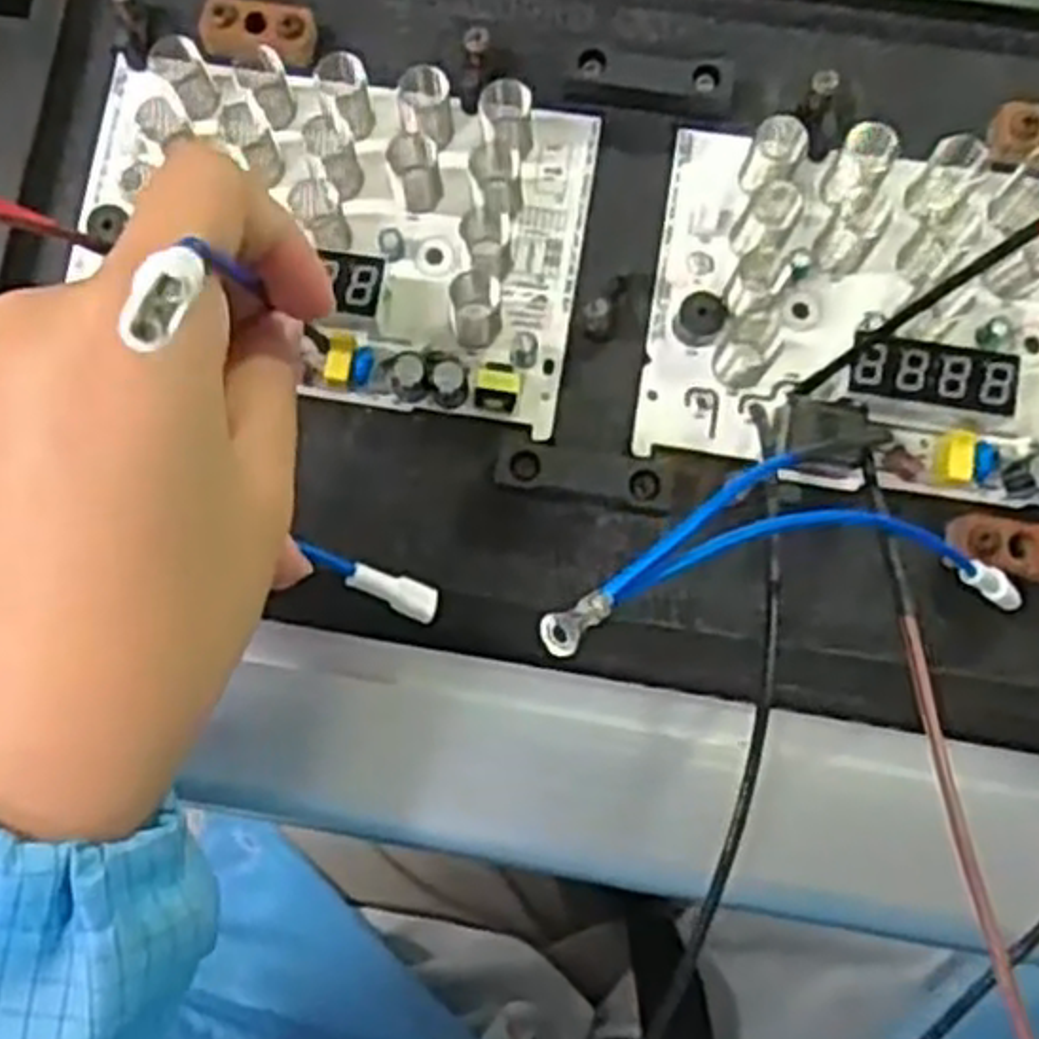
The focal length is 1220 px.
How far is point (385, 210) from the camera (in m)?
0.318
